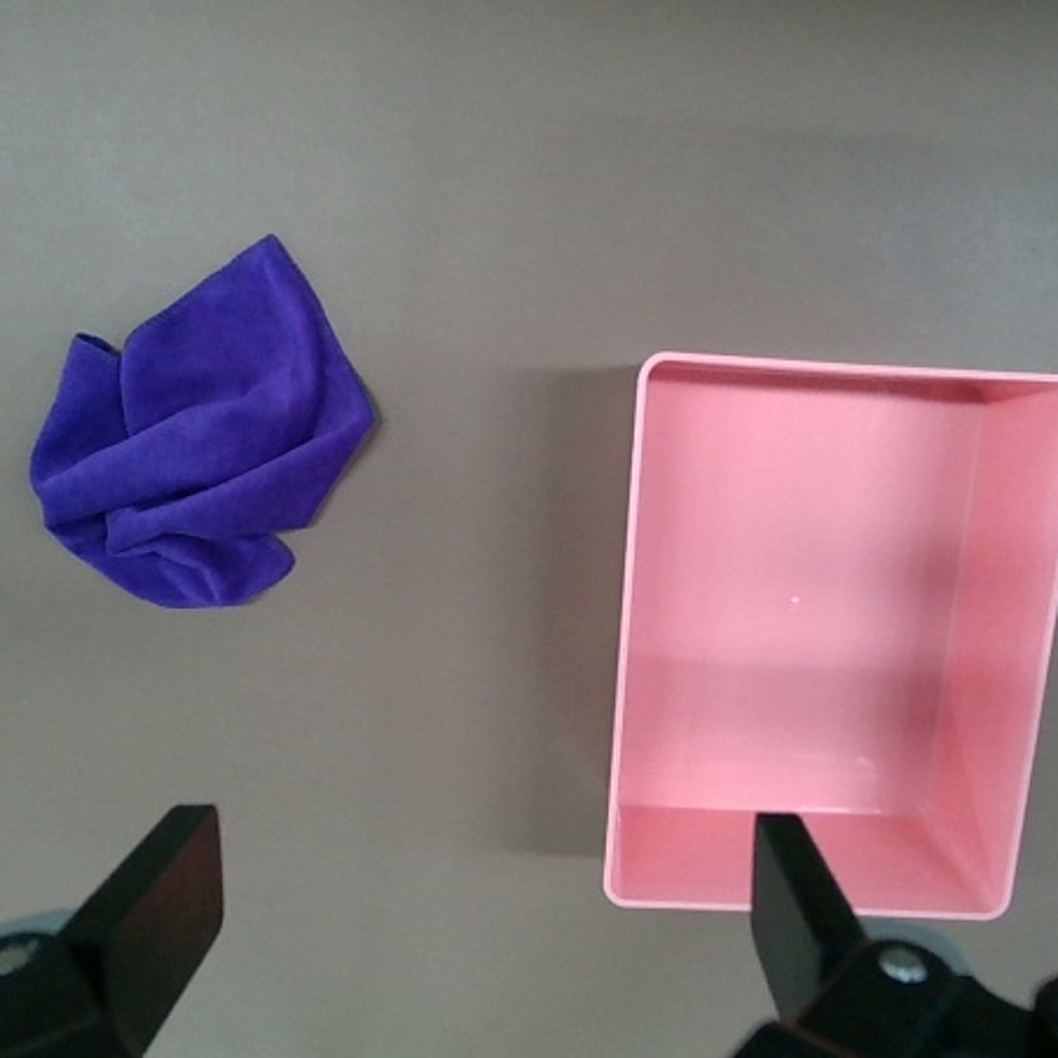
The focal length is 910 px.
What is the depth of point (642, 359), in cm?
56.4
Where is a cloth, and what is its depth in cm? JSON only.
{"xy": [200, 443], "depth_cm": 54.5}
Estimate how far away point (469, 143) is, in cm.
54.1
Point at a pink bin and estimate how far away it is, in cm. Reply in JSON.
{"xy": [848, 532], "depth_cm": 58.2}
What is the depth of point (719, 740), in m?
0.607
